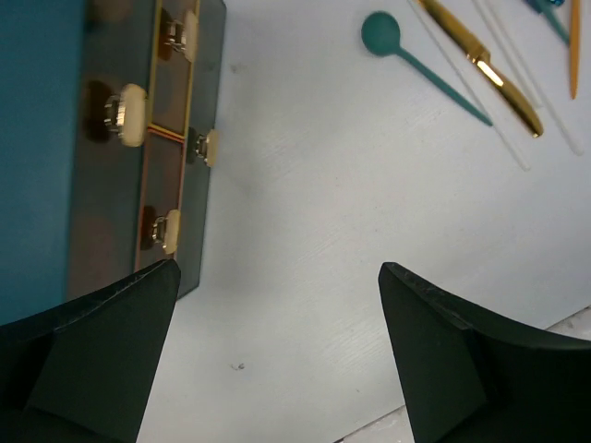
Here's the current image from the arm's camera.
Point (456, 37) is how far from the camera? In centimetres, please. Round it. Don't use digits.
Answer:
Thirty-nine centimetres
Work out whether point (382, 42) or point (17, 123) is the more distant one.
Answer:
Point (382, 42)
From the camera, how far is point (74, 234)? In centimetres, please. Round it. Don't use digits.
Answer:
Twenty-one centimetres
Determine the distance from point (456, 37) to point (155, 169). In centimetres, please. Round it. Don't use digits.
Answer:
Thirty-five centimetres
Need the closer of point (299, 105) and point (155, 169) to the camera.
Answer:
Point (155, 169)
